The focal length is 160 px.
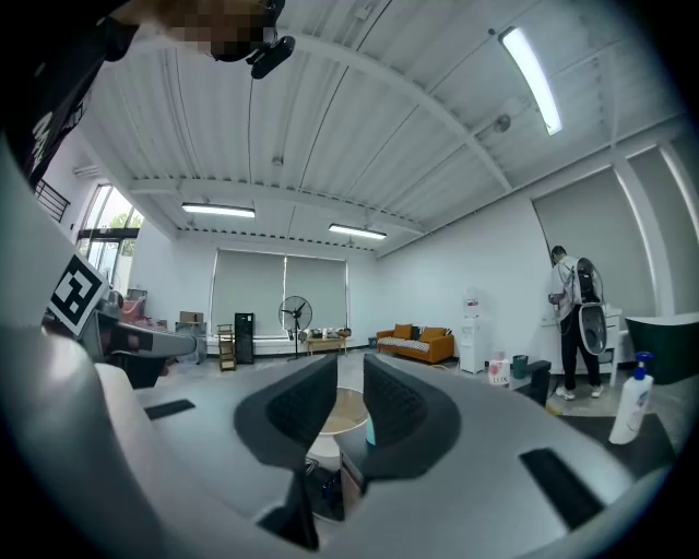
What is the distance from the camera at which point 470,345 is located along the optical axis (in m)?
2.05

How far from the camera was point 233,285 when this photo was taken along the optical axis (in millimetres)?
3289

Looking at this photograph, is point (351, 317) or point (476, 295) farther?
point (351, 317)

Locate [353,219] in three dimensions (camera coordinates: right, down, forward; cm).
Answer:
(5.7, -110.0, 312.5)

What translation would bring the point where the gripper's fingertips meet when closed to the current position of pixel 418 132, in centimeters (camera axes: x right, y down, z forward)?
(71.1, -153.3, 119.9)

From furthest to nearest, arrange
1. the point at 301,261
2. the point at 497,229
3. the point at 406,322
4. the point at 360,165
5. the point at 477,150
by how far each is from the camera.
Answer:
1. the point at 301,261
2. the point at 406,322
3. the point at 497,229
4. the point at 360,165
5. the point at 477,150

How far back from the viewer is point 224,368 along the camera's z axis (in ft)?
6.93

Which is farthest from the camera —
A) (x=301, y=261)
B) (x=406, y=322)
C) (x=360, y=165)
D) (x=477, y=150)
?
(x=301, y=261)

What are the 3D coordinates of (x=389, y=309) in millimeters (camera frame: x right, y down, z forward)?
(1041, 893, 4296)

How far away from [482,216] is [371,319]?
11.409 ft

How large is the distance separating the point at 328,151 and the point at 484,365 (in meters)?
3.64

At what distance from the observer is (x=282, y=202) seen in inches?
84.82

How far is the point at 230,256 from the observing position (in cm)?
339.0

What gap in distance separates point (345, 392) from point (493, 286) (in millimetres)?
2572

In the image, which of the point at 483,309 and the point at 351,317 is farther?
the point at 351,317

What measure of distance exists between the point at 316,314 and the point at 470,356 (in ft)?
10.80

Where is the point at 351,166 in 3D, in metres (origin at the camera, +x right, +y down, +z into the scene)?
(0.009, -1.357, 1.820)

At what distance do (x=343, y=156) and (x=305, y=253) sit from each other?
280.5cm

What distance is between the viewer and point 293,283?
3906mm

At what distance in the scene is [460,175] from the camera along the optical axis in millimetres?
1817

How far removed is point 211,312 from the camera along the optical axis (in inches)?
115.78

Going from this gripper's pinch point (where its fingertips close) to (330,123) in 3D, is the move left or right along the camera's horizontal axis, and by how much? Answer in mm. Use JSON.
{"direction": "left", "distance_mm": 186}

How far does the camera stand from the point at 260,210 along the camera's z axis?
257.4 centimetres

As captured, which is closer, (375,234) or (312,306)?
(375,234)

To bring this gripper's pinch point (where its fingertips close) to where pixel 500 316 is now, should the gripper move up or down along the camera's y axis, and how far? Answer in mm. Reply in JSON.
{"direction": "down", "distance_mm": 551}

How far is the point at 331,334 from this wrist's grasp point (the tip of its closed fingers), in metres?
3.92

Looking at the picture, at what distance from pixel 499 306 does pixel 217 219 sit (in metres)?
5.18
